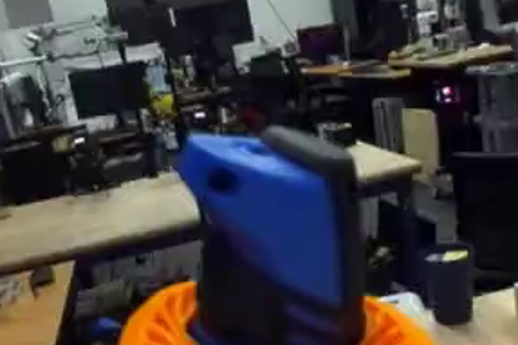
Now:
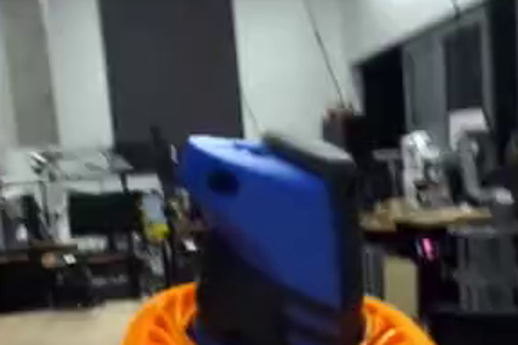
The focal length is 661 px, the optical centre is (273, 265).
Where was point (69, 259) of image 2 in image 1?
[80, 141]
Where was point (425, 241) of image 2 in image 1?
[443, 85]
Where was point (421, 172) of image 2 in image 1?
[435, 10]
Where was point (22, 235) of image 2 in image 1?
[29, 120]
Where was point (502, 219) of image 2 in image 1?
out of view
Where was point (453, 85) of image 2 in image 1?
out of view
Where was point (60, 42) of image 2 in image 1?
out of view
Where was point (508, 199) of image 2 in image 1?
out of view
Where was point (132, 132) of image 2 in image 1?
out of view
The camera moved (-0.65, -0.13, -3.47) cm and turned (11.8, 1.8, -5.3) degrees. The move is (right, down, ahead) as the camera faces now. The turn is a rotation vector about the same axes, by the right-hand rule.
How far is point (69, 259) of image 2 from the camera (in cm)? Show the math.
In image 1: (80, 141)
Lens distortion: small
With the camera's turn undone = (80, 141) rotated by (-11.8, -1.8, 5.3) degrees = (67, 260)
Parallax in x = 67 - 69 = -2 px, too small to triangulate
Depth ≈ 364.3 cm
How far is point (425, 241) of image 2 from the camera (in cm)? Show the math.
In image 1: (443, 85)
Lens distortion: small
With the camera's turn undone = (443, 85) rotated by (-11.8, -1.8, 5.3) degrees = (425, 241)
Parallax in x = 425 - 425 = 0 px, too small to triangulate
Depth ≈ 452.9 cm
